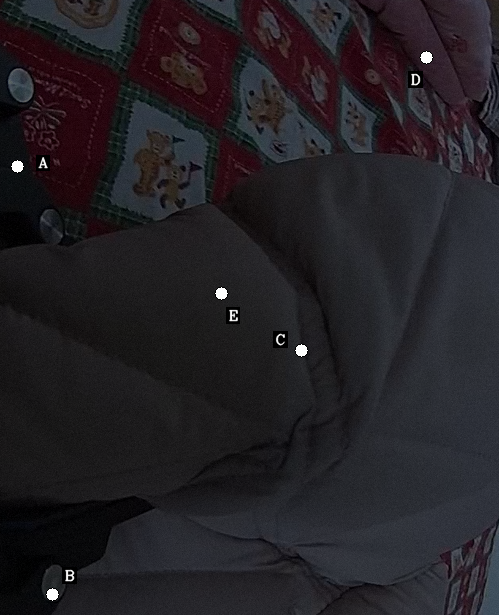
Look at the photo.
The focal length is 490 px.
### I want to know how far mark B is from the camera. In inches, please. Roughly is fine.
3 inches

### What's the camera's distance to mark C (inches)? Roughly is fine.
3 inches

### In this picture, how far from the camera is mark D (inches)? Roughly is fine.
26 inches

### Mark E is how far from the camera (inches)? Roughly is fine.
3 inches

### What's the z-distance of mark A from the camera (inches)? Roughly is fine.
3 inches

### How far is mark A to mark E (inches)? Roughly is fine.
2 inches

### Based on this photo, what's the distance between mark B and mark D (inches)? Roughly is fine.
31 inches

